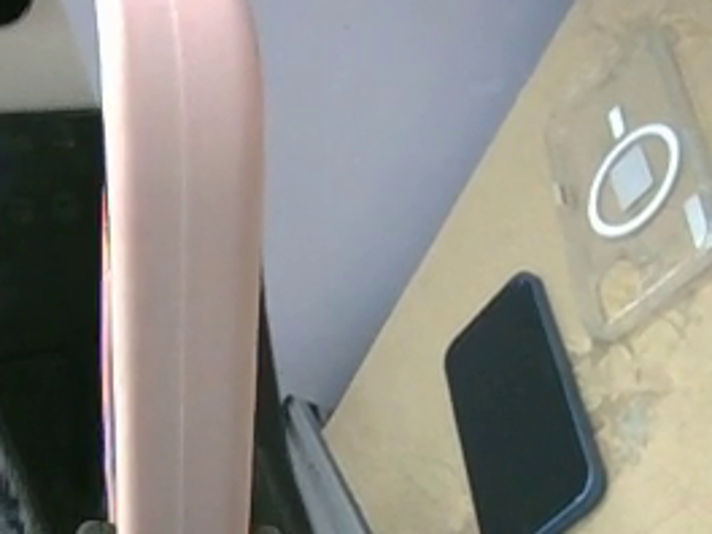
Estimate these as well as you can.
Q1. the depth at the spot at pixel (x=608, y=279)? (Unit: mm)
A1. Somewhere near 556 millimeters.

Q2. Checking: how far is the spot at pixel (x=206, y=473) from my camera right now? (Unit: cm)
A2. 9.7 centimeters.

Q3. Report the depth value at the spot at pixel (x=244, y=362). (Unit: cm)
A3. I'd say 9.6 centimeters.

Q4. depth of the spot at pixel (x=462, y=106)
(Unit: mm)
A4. About 721 millimeters from the camera.

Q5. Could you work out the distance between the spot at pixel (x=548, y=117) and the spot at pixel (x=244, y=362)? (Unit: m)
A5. About 0.564 meters, straight-line.

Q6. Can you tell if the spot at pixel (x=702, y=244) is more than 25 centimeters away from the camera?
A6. yes

